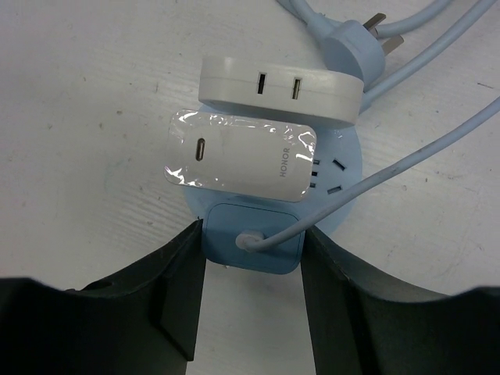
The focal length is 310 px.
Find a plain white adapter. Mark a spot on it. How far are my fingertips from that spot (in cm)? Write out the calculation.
Where the fingertips would meet: at (253, 229), depth ~ 14.9 cm
Plain white adapter: at (252, 89), depth ~ 11.1 cm
Ahead = object depth - fingertip depth = 11.1 - 14.9 = -3.8 cm
Right of the fingertips ~ 0.0 cm
Down from the fingertips ~ -5.5 cm
Distance = sqrt(ahead**2 + right**2 + down**2) = sqrt((-3.8)**2 + 0.0**2 + (-5.5)**2) = 6.7 cm
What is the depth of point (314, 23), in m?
0.185
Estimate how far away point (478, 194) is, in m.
0.186
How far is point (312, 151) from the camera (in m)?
0.110
